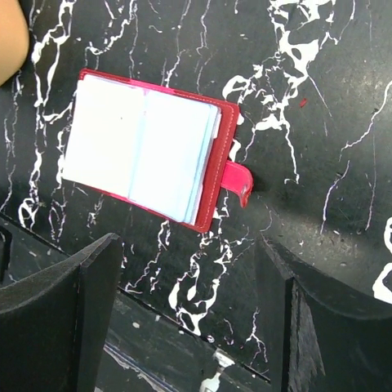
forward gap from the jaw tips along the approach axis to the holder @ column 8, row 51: 24 cm
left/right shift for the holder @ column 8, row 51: 17 cm to the left
